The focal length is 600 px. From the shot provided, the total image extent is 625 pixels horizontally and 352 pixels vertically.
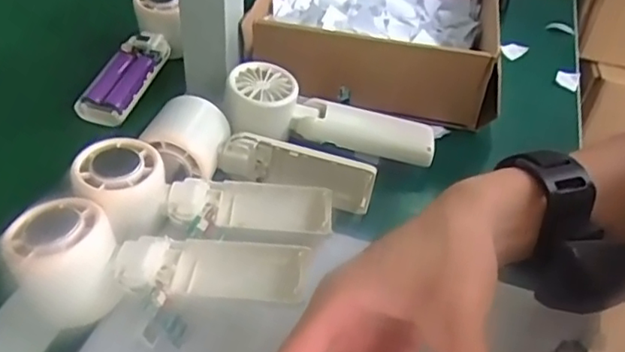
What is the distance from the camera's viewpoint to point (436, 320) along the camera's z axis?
0.795ft

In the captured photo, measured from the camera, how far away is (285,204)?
0.414 metres

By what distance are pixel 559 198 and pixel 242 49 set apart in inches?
11.64

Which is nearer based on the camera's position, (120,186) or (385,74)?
(120,186)

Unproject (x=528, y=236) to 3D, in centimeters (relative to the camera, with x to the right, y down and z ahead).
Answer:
(11.2, 3.1, 31.1)

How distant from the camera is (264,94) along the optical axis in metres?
0.441

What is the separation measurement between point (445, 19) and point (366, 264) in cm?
40.8

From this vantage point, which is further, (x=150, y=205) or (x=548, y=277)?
(x=150, y=205)

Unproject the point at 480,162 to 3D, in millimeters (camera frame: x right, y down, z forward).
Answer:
(137, -11, 488)

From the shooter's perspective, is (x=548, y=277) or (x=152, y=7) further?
(x=152, y=7)

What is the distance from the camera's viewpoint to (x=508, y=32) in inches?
24.83

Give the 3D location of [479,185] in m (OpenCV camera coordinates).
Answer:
(0.083, 0.005, 0.297)

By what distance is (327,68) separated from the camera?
1.629 feet

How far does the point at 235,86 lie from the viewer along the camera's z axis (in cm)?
43.8

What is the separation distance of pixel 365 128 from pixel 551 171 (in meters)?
0.176

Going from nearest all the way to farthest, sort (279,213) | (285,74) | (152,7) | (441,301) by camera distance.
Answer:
1. (441,301)
2. (279,213)
3. (285,74)
4. (152,7)

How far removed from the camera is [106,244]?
338 mm

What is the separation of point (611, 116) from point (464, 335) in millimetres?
622

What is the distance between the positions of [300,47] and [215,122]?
107 mm

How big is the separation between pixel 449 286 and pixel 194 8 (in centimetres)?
32.0

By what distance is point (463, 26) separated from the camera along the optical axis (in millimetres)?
589

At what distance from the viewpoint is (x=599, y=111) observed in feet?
2.505

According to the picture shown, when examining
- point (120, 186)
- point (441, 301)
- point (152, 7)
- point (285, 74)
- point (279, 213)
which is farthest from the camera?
point (152, 7)
